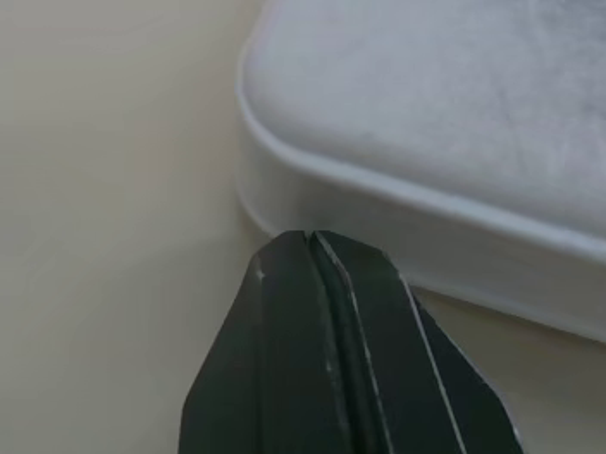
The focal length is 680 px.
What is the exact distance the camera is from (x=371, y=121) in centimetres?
8.6

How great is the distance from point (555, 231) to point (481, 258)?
0.01 meters

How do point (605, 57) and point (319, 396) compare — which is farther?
point (605, 57)

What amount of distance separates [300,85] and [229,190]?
27 mm

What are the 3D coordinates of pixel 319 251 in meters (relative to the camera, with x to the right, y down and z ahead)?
(0.002, 0.003, 0.077)

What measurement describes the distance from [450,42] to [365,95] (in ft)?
0.05

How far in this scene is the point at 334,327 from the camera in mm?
67

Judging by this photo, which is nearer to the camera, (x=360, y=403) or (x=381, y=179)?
(x=360, y=403)

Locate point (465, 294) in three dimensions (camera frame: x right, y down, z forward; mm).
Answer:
(23, 10, 98)

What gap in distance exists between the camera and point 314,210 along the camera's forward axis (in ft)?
0.31

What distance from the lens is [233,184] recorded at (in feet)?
0.36

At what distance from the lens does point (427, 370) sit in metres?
0.07

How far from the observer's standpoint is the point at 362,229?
93 millimetres

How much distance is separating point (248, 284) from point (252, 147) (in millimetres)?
24

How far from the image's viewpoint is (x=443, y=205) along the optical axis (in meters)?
0.08

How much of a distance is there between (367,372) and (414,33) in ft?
0.17

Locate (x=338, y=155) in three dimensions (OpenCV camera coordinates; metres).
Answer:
(0.004, -0.009, 0.086)

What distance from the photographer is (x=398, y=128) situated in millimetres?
86

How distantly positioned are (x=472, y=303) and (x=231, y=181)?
42 mm

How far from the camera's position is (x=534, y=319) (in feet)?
0.32
